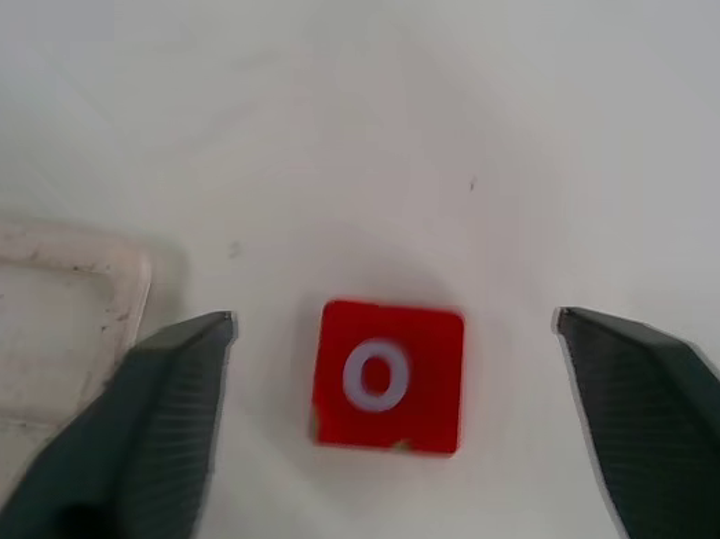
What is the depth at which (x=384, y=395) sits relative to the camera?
0.117 meters

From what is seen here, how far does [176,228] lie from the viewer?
0.465 ft

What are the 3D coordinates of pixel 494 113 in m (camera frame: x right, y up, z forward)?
(0.039, 0.045, 0.156)

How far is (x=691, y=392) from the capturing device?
6.6 cm

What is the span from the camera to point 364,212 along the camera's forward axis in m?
0.146

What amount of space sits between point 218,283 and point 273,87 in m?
0.062

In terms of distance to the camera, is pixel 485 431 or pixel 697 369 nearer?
pixel 697 369

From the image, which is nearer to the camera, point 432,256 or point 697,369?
point 697,369

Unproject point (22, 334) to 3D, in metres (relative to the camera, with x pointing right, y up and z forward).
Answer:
(-0.080, -0.016, 0.129)

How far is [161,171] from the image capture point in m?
0.148

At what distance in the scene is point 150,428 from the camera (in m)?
0.063

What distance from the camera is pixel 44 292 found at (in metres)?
0.132

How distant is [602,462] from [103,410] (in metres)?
0.074

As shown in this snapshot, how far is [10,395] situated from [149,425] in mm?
84

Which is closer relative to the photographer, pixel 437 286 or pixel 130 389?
pixel 130 389

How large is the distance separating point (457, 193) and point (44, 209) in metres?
0.108

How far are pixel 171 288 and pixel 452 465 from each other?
80 millimetres

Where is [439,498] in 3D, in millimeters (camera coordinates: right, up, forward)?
(18, -52, 120)

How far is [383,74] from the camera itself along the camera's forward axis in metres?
0.161

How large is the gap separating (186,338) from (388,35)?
0.400ft

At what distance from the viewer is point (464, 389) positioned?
0.417 feet
